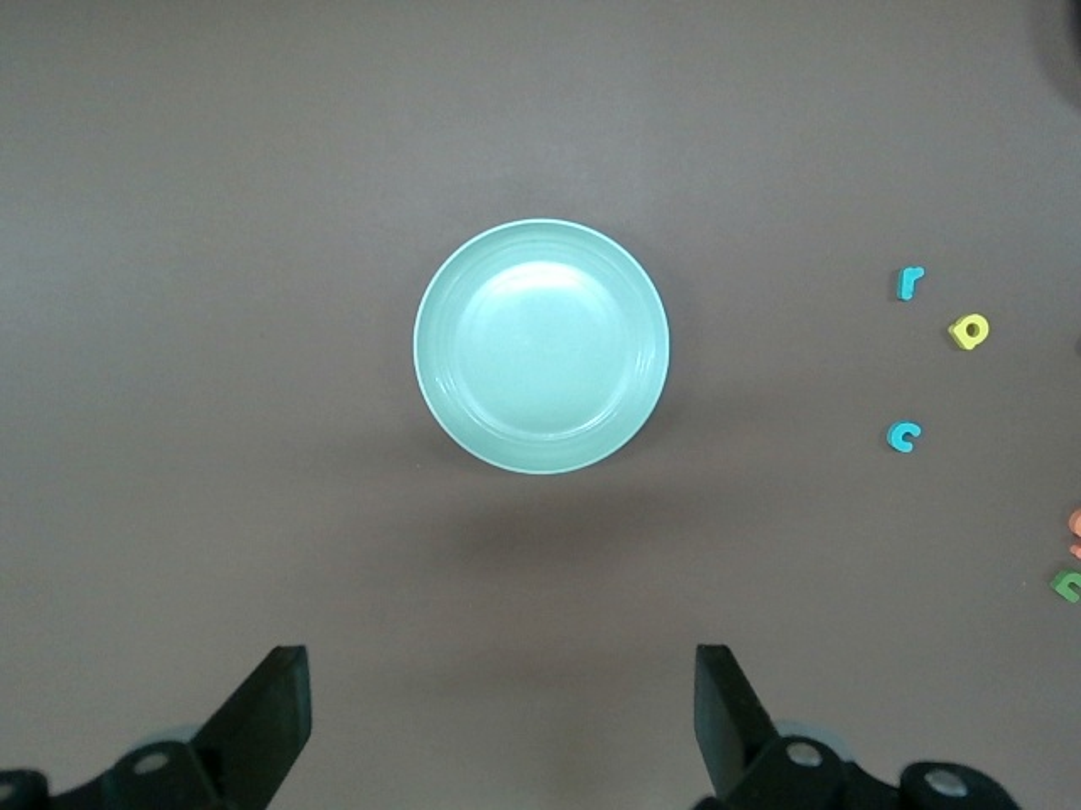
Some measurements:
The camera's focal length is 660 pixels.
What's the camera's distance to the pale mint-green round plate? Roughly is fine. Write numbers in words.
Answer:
fifty-two centimetres
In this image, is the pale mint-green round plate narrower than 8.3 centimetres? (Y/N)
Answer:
N
